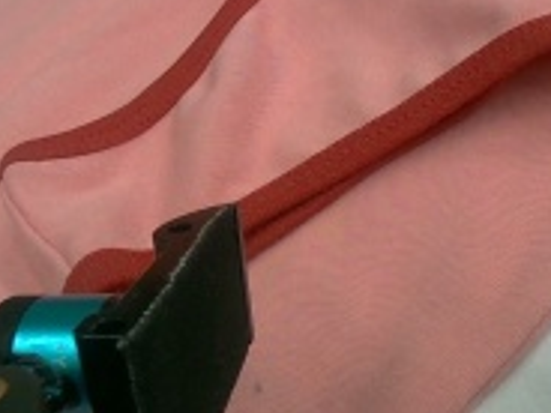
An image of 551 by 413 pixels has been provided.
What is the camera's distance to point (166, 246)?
0.288 feet

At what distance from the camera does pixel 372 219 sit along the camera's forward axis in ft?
0.463

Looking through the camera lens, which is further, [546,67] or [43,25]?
[43,25]

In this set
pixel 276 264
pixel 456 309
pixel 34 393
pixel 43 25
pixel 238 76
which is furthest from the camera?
pixel 43 25

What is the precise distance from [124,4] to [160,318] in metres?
0.187

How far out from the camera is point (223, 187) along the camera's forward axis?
16.1cm

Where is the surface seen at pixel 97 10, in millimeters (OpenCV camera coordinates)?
(-58, -66, 240)

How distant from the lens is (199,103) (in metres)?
0.187

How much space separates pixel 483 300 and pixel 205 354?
61 millimetres

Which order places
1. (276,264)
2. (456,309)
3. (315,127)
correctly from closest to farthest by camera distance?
(456,309) < (276,264) < (315,127)

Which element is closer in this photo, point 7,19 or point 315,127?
point 315,127

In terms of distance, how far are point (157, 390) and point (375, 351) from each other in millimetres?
58

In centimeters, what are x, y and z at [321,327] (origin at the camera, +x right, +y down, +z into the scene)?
(0.9, 2.4, 12.6)

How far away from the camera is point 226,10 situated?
8.14 inches

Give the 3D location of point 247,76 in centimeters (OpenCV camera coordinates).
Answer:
(-0.7, -3.6, 18.9)

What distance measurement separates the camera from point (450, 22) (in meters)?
0.172

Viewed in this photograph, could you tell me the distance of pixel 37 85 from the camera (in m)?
0.219

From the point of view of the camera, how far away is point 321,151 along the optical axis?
0.508 ft

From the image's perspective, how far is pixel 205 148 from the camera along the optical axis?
17.3 centimetres

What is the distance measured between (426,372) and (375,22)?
109 millimetres

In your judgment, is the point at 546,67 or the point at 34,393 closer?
the point at 34,393

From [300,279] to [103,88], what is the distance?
0.103 m

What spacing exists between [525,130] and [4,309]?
0.367 feet
